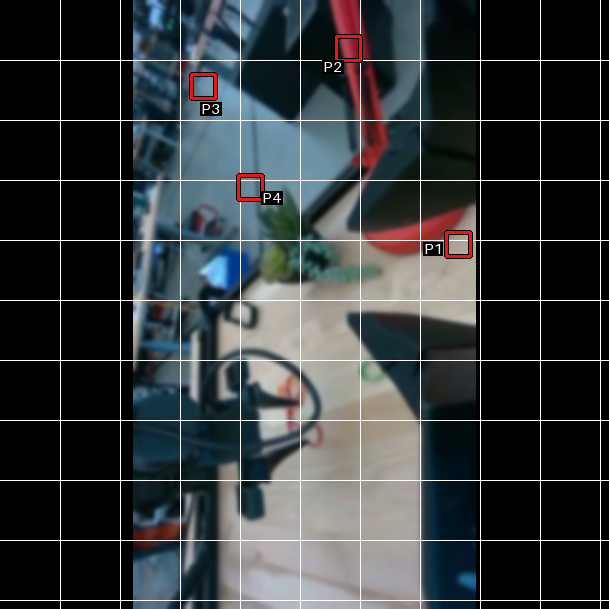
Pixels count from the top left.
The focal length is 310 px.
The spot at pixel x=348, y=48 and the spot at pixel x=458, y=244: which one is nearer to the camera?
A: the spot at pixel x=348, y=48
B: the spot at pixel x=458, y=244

A

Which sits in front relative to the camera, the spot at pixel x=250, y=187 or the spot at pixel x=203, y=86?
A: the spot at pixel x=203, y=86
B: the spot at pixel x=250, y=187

B

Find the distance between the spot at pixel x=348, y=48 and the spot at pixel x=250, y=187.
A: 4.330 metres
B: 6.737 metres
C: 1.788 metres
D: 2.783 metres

D

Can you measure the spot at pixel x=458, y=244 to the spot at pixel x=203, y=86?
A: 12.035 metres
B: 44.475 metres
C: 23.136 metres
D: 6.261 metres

D

